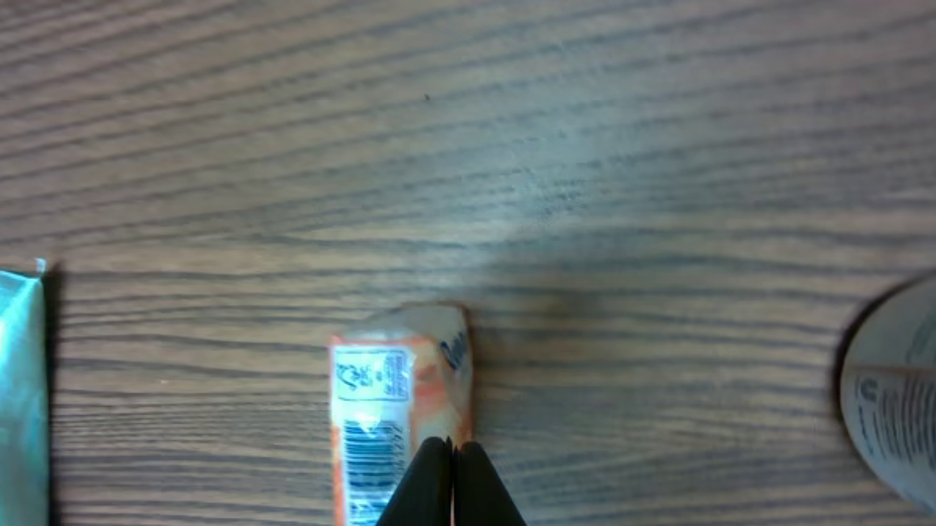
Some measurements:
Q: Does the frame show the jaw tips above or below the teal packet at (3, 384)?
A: below
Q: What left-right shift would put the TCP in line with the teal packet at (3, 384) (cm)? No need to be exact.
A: left 14
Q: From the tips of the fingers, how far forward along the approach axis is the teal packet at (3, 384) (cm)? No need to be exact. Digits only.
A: 6
